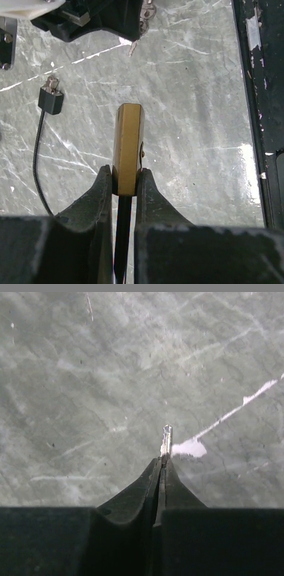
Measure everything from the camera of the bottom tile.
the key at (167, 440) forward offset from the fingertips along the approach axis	0.6 inches
